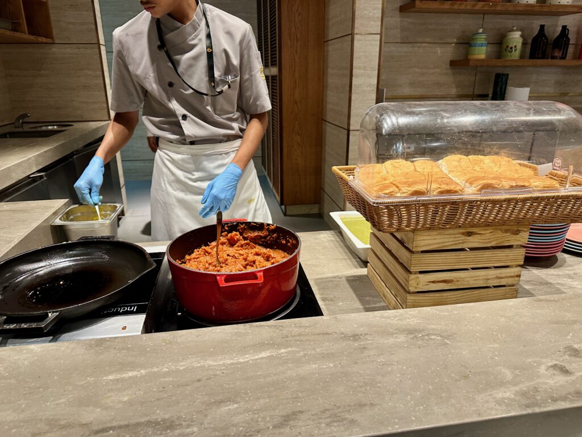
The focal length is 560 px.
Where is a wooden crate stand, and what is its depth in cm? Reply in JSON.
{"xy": [447, 266], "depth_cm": 123.5}
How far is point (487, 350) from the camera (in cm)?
98.3
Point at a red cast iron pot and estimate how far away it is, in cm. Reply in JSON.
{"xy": [234, 285], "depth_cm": 109.3}
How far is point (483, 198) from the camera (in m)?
1.150
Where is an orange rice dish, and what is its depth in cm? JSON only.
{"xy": [233, 255], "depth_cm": 132.3}
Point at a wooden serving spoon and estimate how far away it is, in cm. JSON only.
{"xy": [218, 234], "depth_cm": 130.1}
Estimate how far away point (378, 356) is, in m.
0.970
